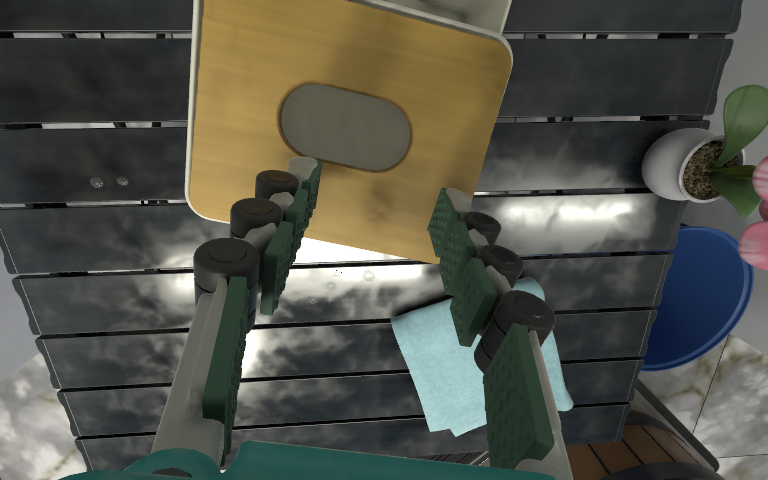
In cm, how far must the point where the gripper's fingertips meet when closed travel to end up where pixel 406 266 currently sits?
17.2

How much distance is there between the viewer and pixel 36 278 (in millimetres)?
298

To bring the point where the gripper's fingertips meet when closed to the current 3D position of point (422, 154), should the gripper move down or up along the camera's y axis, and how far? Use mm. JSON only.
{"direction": "up", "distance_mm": 32}

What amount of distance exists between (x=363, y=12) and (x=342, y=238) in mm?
104

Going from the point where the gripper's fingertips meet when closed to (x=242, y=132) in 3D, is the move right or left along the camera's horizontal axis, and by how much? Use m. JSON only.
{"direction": "left", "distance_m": 0.064}

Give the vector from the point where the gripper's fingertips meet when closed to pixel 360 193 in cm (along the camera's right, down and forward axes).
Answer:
(-0.9, -1.4, 3.5)

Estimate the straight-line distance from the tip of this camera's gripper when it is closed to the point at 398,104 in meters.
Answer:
0.06

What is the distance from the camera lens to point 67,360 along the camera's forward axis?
32.5 cm

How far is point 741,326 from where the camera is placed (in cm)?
61.3

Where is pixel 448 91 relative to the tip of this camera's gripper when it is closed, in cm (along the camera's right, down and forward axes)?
(3.3, -6.0, 2.3)

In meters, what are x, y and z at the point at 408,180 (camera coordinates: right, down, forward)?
(0.012, -0.030, 0.184)

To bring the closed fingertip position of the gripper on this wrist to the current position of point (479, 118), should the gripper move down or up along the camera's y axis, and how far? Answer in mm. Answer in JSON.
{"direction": "up", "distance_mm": 48}

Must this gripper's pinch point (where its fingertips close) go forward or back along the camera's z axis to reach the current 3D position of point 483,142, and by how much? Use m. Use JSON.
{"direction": "forward", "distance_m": 0.030}

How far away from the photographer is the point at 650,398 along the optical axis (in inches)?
29.67

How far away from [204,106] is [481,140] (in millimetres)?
131

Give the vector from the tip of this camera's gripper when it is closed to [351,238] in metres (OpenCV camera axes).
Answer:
(-0.014, 0.009, 0.042)

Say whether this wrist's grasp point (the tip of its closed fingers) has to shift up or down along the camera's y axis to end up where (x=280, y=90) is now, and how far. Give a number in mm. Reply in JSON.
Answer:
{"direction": "up", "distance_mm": 59}

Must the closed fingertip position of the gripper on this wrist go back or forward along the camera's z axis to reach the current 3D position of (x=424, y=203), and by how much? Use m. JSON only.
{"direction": "forward", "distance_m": 0.038}

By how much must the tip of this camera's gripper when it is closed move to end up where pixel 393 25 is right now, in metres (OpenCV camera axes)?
(0.007, -0.085, 0.014)

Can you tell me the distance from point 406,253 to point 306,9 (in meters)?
0.12
